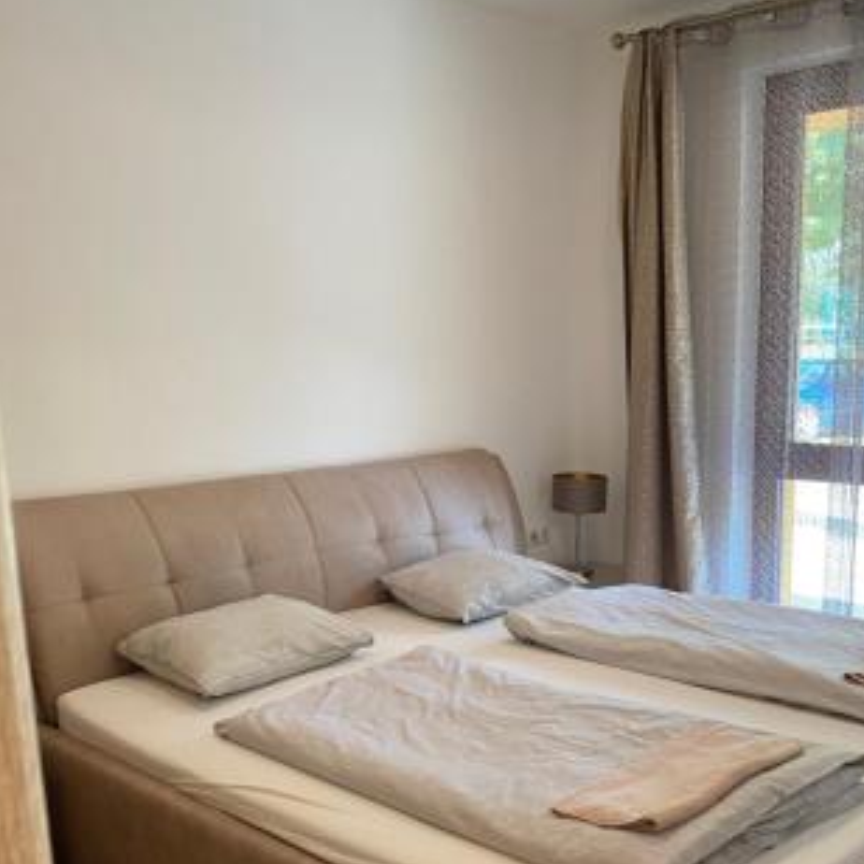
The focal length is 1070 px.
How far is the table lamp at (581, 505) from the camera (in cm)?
423.4
